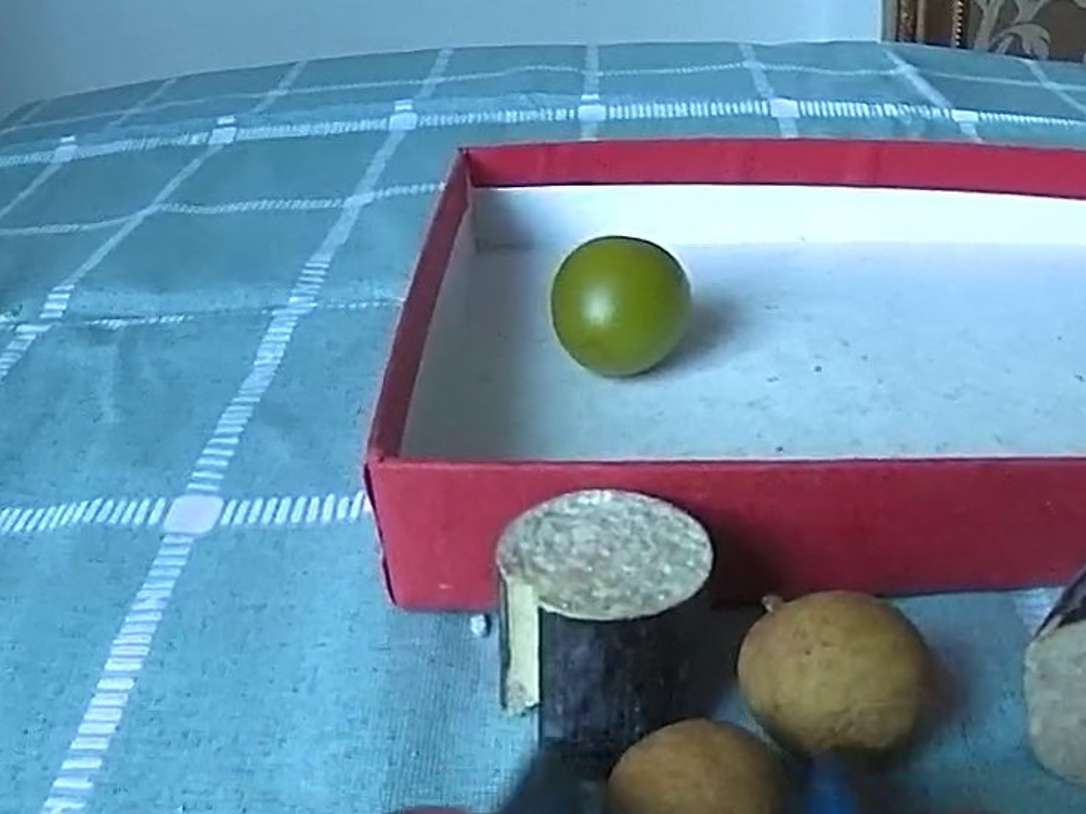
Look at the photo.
Prompt: Turning the camera which way, right or left, would succeed in moving the shallow red cardboard box at column 961, row 513 toward the centre of the frame?
Response: Right.

Prompt: Which way should the gripper drift, left or right, to bump into the shallow red cardboard box at column 961, row 513?
Response: Right.

